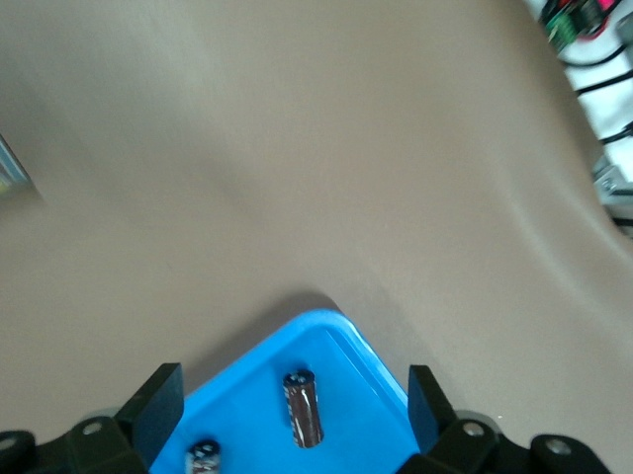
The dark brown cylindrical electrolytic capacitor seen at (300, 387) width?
24 millimeters.
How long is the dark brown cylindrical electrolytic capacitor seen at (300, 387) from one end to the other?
65 millimeters.
